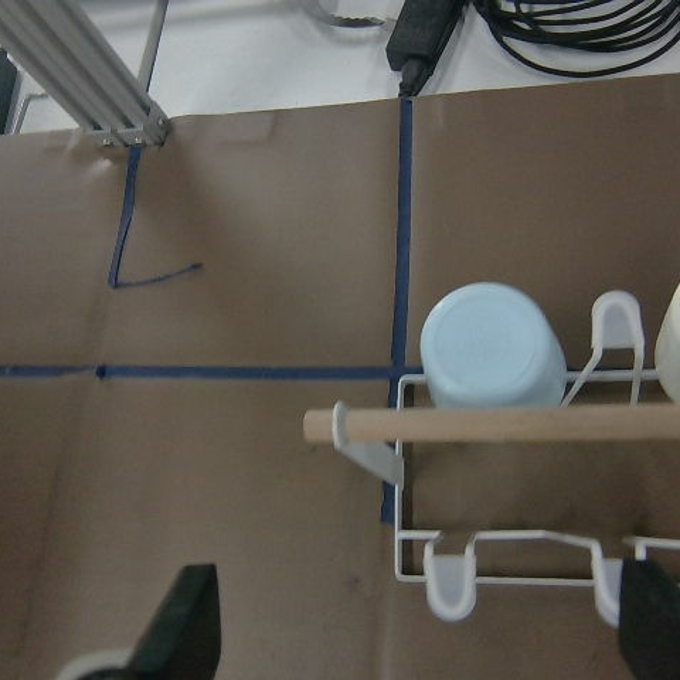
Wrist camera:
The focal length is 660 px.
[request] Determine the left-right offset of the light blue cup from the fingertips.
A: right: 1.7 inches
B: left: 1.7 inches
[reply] A: right: 1.7 inches
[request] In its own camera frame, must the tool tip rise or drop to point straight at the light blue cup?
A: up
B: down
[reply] A: up
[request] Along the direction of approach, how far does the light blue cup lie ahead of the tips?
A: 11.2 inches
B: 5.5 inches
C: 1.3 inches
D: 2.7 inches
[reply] B: 5.5 inches
